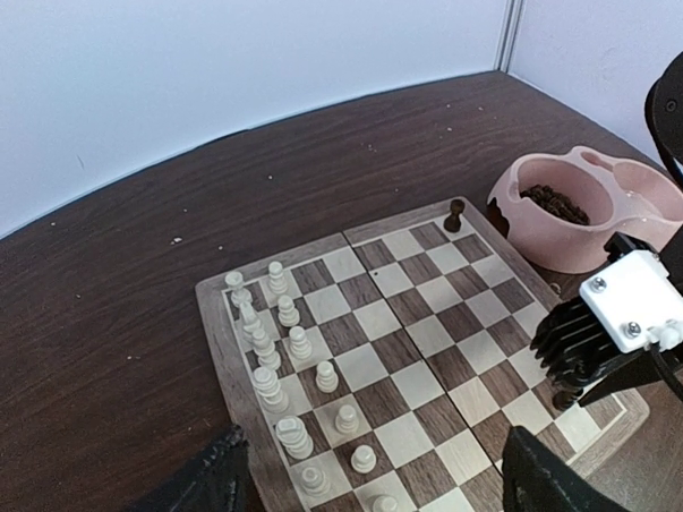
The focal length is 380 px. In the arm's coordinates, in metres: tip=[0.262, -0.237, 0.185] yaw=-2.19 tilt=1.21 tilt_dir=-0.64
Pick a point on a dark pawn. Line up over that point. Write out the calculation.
Dark pawn: at (451, 223)
Going straight down, the gripper lands at: (361, 511)
Error right in the image: about 0.081 m
Error up in the image: about 0.245 m
Image right, in the arm's axes = (cos(yaw), sin(yaw)) = (cos(-2.19), sin(-2.19)) = (-0.580, -0.814)
Image up, in the arm's axes = (-sin(yaw), cos(yaw)) = (0.814, -0.580)
Move = error right * image right + error up * image up = 0.081 * (-0.580, -0.814) + 0.245 * (0.814, -0.580) = (0.152, -0.208) m
New position = tip + move = (0.262, -0.237) + (0.152, -0.208) = (0.414, -0.445) m
Distance to move = sqrt(0.152^2 + (-0.208)^2) = 0.258 m
Lined up before moving (within 0.02 m)? 0.258 >= 0.02, so no
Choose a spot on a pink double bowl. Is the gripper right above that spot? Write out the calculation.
Pink double bowl: at (625, 197)
Going straight down, the gripper lands at: (361, 511)
Error right in the image: about 0.306 m
Error up in the image: about 0.289 m
Image right, in the arm's axes = (cos(yaw), sin(yaw)) = (cos(-2.19), sin(-2.19)) = (-0.580, -0.814)
Image up, in the arm's axes = (-sin(yaw), cos(yaw)) = (0.814, -0.580)
Move = error right * image right + error up * image up = 0.306 * (-0.580, -0.814) + 0.289 * (0.814, -0.580) = (0.058, -0.417) m
New position = tip + move = (0.262, -0.237) + (0.058, -0.417) = (0.320, -0.654) m
Distance to move = sqrt(0.058^2 + (-0.417)^2) = 0.421 m
Lined up (within 0.02 m)? 0.421 >= 0.02, so no
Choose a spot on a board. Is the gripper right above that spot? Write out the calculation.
Board: at (424, 314)
Going straight down, the gripper lands at: (361, 511)
Error right in the image: about 0.046 m
Error up in the image: about 0.147 m
Image right, in the arm's axes = (cos(yaw), sin(yaw)) = (cos(-2.19), sin(-2.19)) = (-0.580, -0.814)
Image up, in the arm's axes = (-sin(yaw), cos(yaw)) = (0.814, -0.580)
Move = error right * image right + error up * image up = 0.046 * (-0.580, -0.814) + 0.147 * (0.814, -0.580) = (0.093, -0.123) m
New position = tip + move = (0.262, -0.237) + (0.093, -0.123) = (0.355, -0.360) m
Distance to move = sqrt(0.093^2 + (-0.123)^2) = 0.154 m
Lined up (within 0.02 m)? 0.154 >= 0.02, so no
